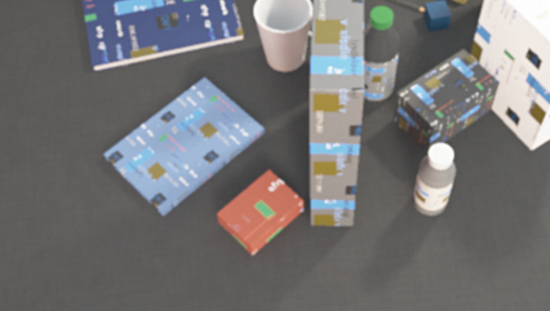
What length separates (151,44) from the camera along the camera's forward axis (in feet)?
4.17

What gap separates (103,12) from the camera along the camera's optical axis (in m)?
1.31

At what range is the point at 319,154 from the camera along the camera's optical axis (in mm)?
950

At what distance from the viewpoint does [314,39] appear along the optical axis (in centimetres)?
87.3

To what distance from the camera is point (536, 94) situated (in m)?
1.08

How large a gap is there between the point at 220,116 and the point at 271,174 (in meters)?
0.14

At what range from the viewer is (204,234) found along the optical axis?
111.5 cm

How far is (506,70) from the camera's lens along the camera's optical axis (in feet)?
3.64

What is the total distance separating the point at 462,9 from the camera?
1.30 m

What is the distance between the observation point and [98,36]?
128.3 cm

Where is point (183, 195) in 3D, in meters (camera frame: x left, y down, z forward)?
(0.125, 0.055, 1.137)

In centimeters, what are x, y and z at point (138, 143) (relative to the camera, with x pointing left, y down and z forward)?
(19.5, -1.7, 117.9)

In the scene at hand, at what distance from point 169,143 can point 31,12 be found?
0.36 metres

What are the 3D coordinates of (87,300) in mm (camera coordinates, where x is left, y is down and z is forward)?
(241, 185, 1075)
